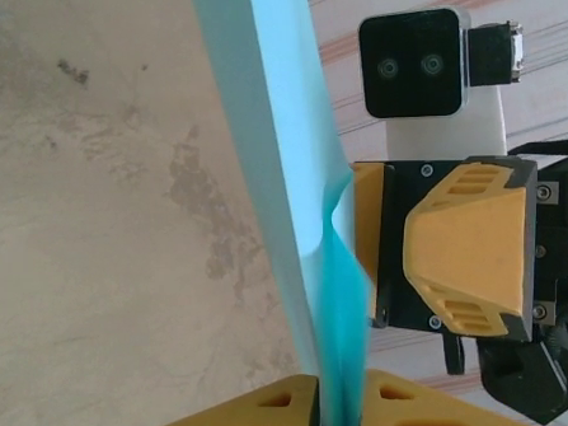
Q: Can you tell if the spot at pixel <282, 420> is more than 100 millimeters away from the camera?
A: Nope.
Q: Can you tell if the spot at pixel <226, 303> is more than 300 millimeters away from the camera?
A: Yep.
Q: Can you tell if the spot at pixel <33, 205> is more than 800 millimeters away from the camera?
A: Nope.
Q: Can you tell if the spot at pixel <224, 160> is more than 310 millimeters away from the camera?
A: Yep.
Q: Can you tell if the spot at pixel <395, 341> is more than 1000 millimeters away from the camera?
A: Nope.
Q: Can you tell if the spot at pixel <484, 36> is more than 400 millimeters away from the camera?
A: Nope.
